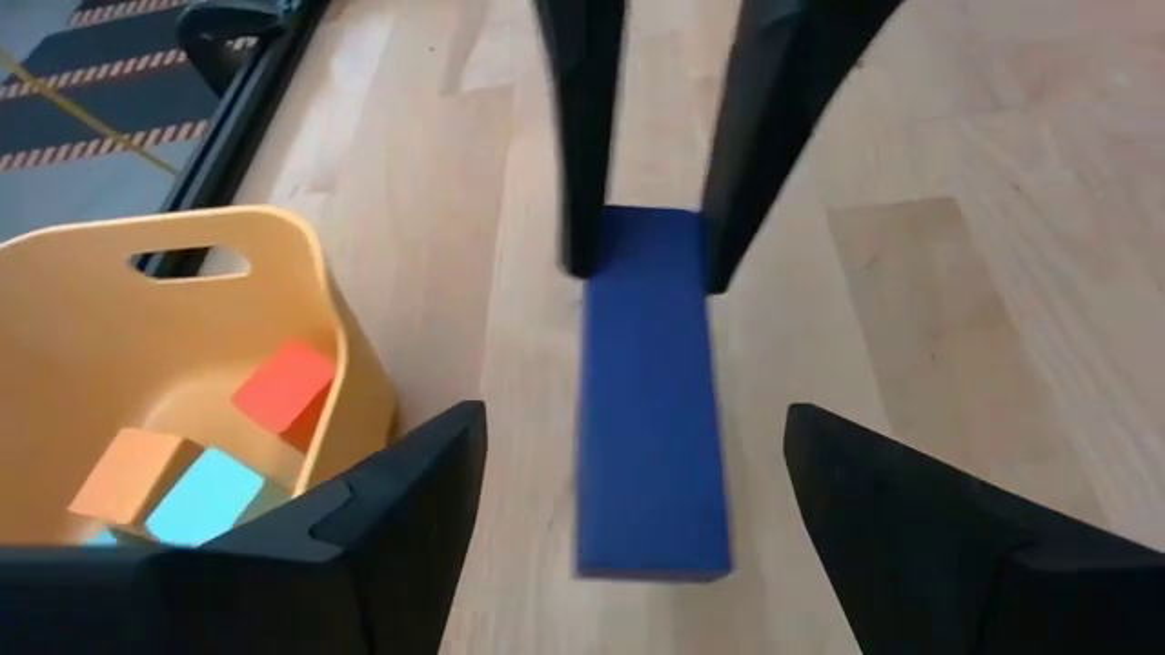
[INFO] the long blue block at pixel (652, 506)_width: 2.3 centimetres
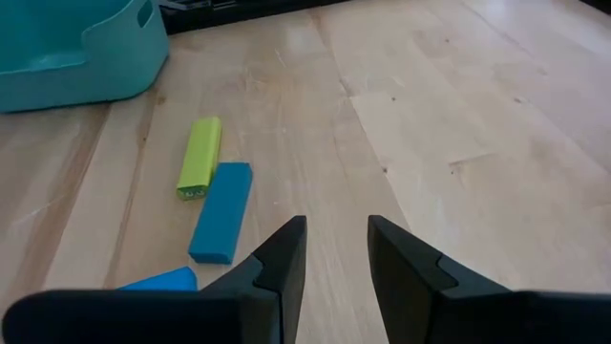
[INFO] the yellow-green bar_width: 2.6 centimetres
